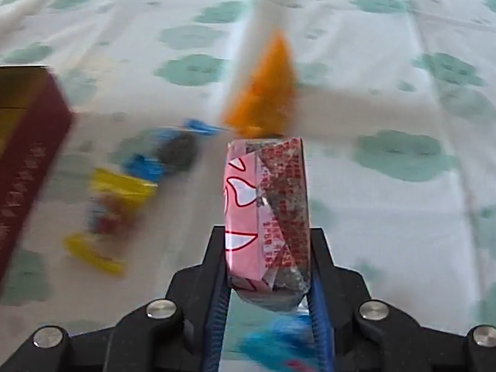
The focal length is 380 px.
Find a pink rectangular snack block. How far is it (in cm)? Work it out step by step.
Position in the image: (267, 221)
Edges: (224, 221), (308, 219)
Size in the image = sqrt((308 - 224)**2 + (221 - 219)**2) = 84 px
Physical size ~ 2.4 cm
Depth = focal length * physical size / size in the image = 380 * 2.4 / 84 = 10.9 cm
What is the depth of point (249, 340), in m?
0.15
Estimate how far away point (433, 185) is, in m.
0.23
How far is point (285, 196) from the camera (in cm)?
10.7
